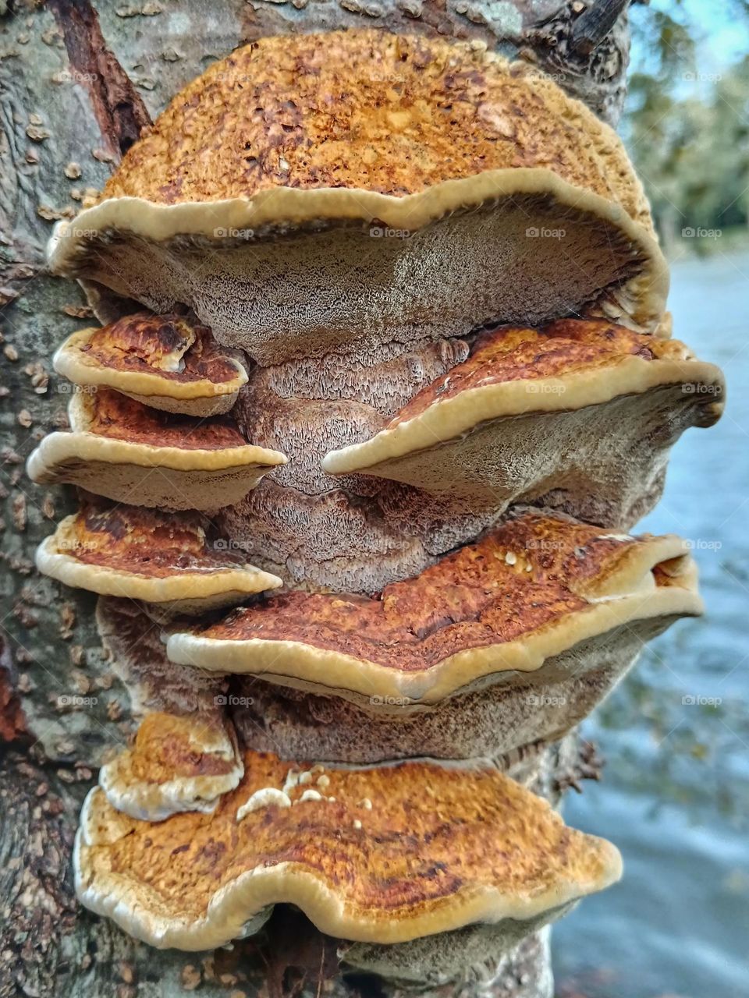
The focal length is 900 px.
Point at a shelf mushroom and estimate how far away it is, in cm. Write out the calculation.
Location: (363, 400)
Edge pixels: (342, 952), (399, 37)
Apparent span = √((399 - 342)² + (952 - 37)²) = 917 px
True span ≈ 27.4 cm
Depth = focal length · true span / apparent span = 900 · 27.4 / 917 = 26.9 cm
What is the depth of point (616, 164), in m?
0.282
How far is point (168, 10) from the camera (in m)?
0.275
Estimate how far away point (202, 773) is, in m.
0.299
